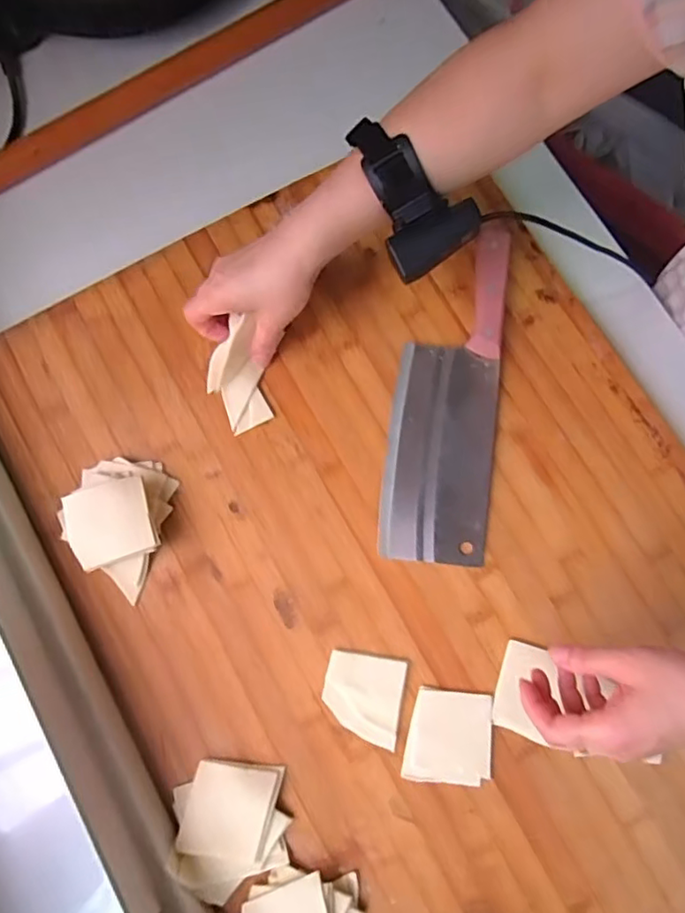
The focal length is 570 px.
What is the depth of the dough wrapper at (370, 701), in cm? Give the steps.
Edge pixels: (385, 657), (371, 744)
Physical span ≈ 6.7 cm
Span in the image = √((385 − 371)² + (744 − 657)²) = 88 px
Distance = focal length × physical span / span in the image = 570 × 6.7 / 88 = 43.4 cm
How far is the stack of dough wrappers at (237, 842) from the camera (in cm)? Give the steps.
Edge pixels: (220, 760), (220, 907)
Physical span ≈ 10.5 cm
Span in the image = 907 − 760 = 147 px
Distance = focal length × physical span / span in the image = 570 × 10.5 / 147 = 40.7 cm
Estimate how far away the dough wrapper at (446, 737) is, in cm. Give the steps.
Edge pixels: (446, 690), (446, 784)
Physical span ≈ 7.0 cm
Span in the image = 784 − 690 = 94 px
Distance = focal length × physical span / span in the image = 570 × 7.0 / 94 = 42.4 cm
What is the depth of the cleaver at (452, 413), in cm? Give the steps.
Edge pixels: (489, 222), (456, 566)
Physical span ≈ 29.0 cm
Span in the image = √((489 − 456)² + (566 − 222)²) = 346 px
Distance = focal length × physical span / span in the image = 570 × 29.0 / 346 = 47.8 cm
